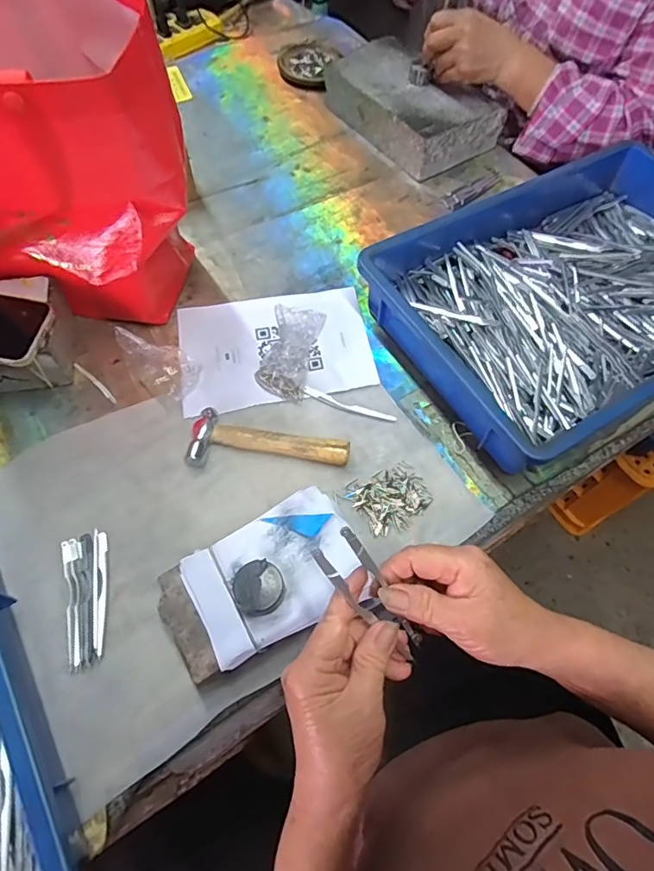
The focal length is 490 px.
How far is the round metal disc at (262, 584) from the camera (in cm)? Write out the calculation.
Opposite edges: (257, 559), (257, 617)
Actual size ≈ 4.6 cm
Size in pixels = 617 − 559 = 58 px
Distance = focal length × actual size / size in pixels = 490 × 4.6 / 58 = 38.9 cm
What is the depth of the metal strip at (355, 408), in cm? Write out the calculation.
Opposite edges: (303, 390), (394, 422)
Actual size ≈ 10.3 cm
Size in pixels = √((394 − 303)² + (422 − 390)²) = 96 px
Distance = focal length × actual size / size in pixels = 490 × 10.3 / 96 = 52.6 cm
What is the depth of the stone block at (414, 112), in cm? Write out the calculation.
Opposite edges: (331, 62), (482, 154)
Actual size ≈ 26.6 cm
Size in pixels = √((482 − 331)² + (154 − 62)²) = 177 px
Distance = focal length × actual size / size in pixels = 490 × 26.6 / 177 = 73.6 cm
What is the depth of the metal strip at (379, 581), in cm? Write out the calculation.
Opposite edges: (344, 527), (419, 643)
Actual size ≈ 9.0 cm
Size in pixels = √((419 − 344)² + (643 − 527)²) = 138 px
Distance = focal length × actual size / size in pixels = 490 × 9.0 / 138 = 32.0 cm
